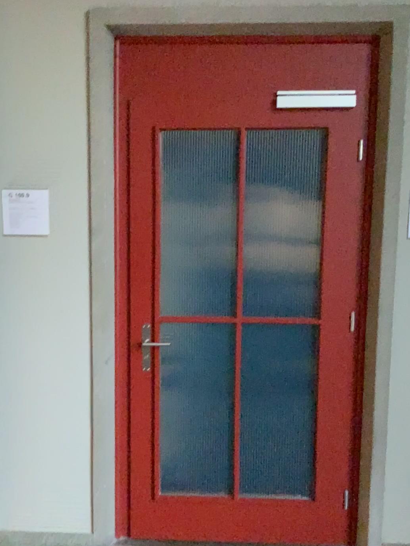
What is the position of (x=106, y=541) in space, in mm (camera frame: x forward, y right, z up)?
(2981, -470, -1288)

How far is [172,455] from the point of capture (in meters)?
3.05

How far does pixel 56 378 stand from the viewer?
2.94 m

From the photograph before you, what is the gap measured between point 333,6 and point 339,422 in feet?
6.10

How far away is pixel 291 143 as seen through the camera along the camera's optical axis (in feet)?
9.52

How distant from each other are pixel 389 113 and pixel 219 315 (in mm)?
1175

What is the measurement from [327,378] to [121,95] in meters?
1.61

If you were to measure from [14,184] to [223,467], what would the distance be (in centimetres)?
165

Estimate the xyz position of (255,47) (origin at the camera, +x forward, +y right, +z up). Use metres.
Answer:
(2.88, 0.23, 1.01)

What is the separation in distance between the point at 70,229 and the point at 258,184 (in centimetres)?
89

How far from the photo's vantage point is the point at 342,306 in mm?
2936

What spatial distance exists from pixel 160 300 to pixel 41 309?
1.94 feet

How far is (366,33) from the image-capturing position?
9.23 feet

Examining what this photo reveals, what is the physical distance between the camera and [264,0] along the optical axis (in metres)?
2.78

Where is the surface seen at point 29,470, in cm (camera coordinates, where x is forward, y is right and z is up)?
(297, -84, -94)

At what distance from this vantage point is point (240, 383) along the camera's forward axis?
2981 millimetres

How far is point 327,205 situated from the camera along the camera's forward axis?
114 inches

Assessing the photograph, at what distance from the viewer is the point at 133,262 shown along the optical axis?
2.95 m
